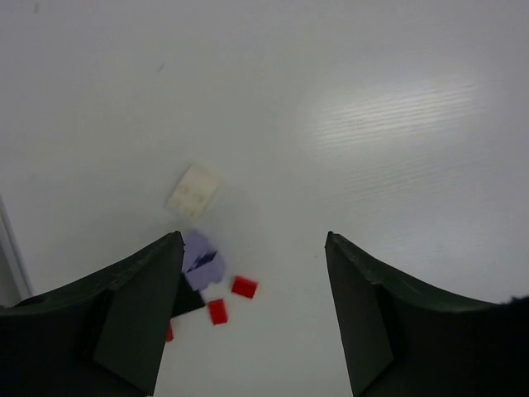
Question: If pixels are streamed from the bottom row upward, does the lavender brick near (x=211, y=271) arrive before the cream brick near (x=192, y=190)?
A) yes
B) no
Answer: A

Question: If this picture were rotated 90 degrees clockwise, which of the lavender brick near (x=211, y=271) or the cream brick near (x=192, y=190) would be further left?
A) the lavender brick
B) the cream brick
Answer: A

